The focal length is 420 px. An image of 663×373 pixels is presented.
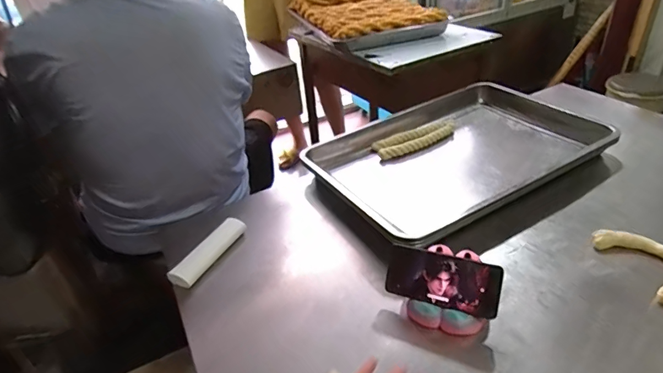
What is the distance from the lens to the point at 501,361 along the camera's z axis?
21.45 inches

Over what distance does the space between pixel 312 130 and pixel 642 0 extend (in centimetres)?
152.8

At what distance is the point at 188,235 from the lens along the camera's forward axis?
1.00 metres

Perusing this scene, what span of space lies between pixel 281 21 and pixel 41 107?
3.883 feet

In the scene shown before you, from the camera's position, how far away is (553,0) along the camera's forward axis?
2.15 meters

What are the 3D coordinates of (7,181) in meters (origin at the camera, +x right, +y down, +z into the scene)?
(-0.680, -0.011, 0.880)

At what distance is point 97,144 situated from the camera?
2.668 ft

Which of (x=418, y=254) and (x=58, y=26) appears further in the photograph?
(x=58, y=26)

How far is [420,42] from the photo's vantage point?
119.5 cm

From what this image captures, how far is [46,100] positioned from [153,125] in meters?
0.18

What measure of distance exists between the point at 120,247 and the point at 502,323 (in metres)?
0.86

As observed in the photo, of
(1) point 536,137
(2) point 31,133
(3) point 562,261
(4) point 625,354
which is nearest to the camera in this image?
(4) point 625,354

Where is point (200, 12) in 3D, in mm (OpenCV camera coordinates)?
(-245, -325, 784)

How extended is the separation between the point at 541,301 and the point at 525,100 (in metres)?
0.62

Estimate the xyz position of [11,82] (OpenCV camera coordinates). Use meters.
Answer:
(-0.548, -0.179, 0.717)

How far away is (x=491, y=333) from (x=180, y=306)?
1.578 feet

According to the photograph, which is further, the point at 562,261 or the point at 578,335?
the point at 562,261

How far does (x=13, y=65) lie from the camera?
2.388 ft

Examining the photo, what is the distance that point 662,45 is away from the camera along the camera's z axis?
1838 millimetres

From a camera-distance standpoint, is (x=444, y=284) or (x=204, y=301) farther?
(x=204, y=301)

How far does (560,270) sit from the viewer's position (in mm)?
660

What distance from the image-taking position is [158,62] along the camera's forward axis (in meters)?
0.78

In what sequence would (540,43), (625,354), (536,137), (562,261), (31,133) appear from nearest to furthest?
(625,354)
(562,261)
(31,133)
(536,137)
(540,43)
